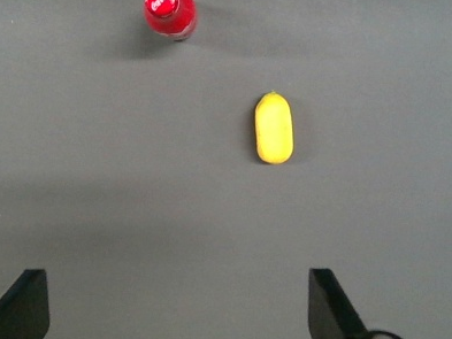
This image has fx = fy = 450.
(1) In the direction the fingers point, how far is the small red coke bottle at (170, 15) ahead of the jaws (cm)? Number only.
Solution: 24.0
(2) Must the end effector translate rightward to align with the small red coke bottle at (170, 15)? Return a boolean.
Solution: false
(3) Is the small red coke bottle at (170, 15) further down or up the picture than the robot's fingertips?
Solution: up
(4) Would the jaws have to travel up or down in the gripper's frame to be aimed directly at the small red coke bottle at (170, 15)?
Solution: up
